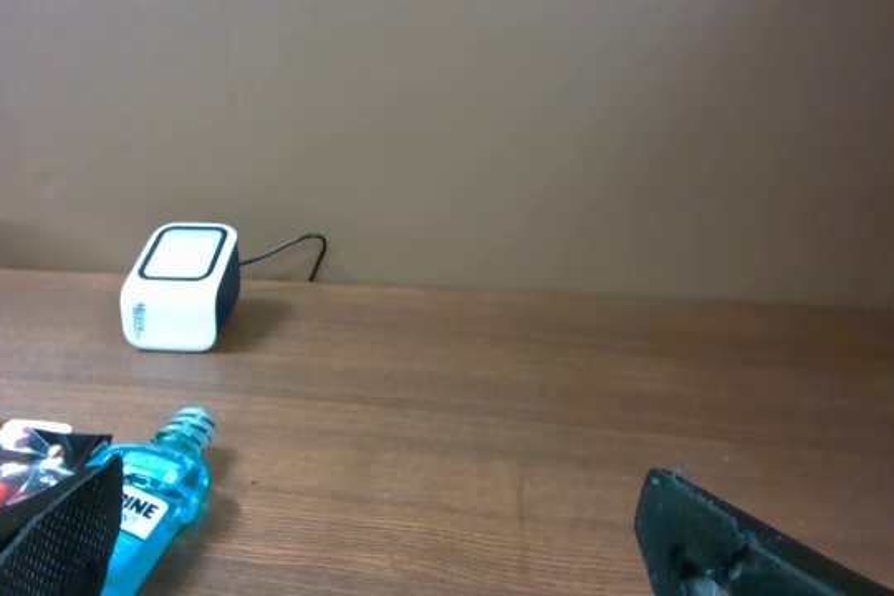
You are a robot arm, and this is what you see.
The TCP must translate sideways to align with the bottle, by 123 millimetres to the left.
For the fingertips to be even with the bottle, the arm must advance 164 millimetres.
